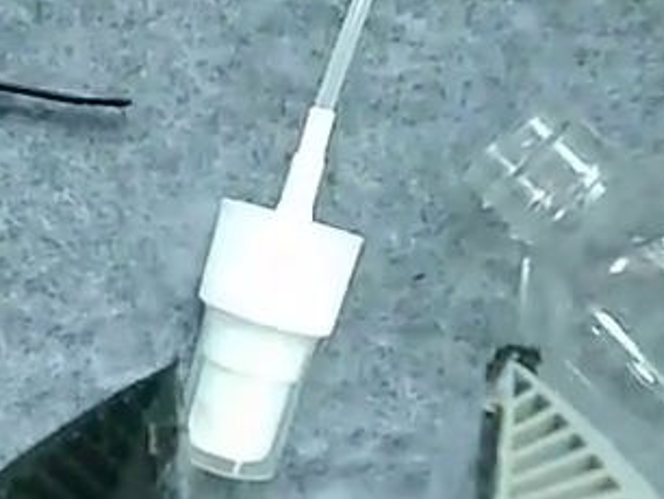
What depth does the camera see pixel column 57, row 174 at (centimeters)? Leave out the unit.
16.3

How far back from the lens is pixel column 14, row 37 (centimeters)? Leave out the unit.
16.3

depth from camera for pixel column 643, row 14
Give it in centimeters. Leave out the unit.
16.5

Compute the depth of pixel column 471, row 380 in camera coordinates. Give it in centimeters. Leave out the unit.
16.5

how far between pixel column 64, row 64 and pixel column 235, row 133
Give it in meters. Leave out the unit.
0.032

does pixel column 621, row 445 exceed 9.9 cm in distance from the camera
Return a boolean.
True

